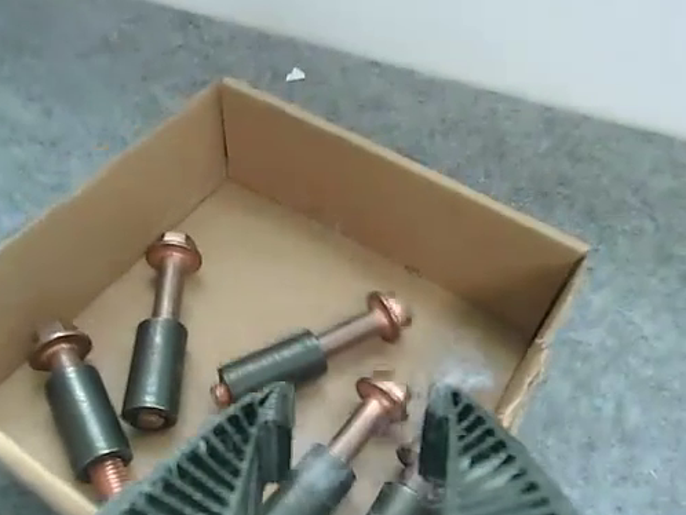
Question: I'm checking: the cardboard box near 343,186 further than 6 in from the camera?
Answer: Yes.

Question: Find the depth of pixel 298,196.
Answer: 0.27 m.

